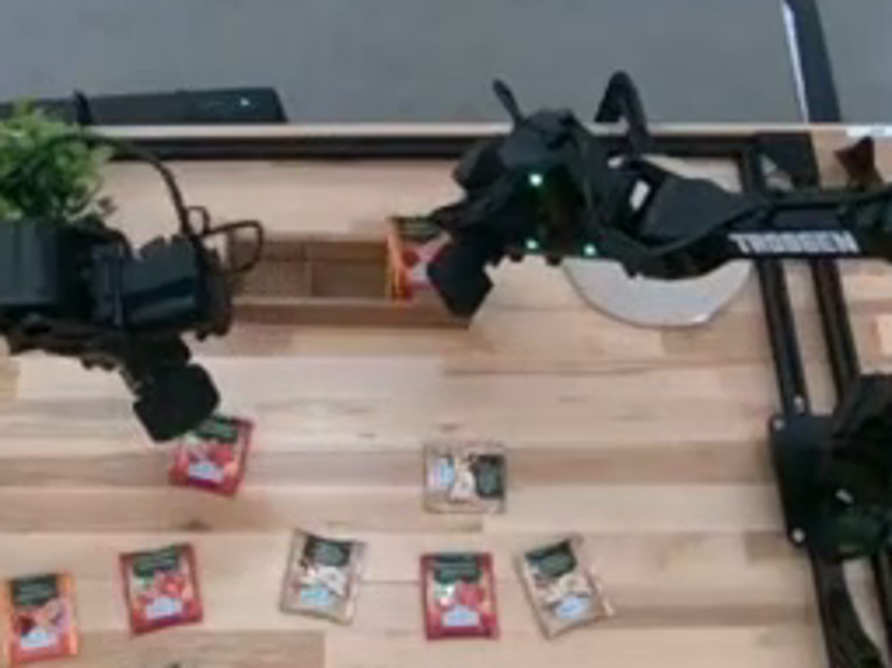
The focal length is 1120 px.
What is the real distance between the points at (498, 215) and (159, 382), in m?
0.315
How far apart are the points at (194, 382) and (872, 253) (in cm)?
48.8
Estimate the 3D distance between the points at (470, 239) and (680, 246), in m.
0.198
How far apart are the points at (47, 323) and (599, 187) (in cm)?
42.7
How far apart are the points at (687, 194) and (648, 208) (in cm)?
3.0
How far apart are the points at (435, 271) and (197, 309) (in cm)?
25.9
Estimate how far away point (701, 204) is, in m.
0.823
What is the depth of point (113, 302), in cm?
74.1
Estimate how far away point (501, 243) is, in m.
0.966
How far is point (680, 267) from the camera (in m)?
0.843
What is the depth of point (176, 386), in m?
0.865
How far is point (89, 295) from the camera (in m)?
0.771
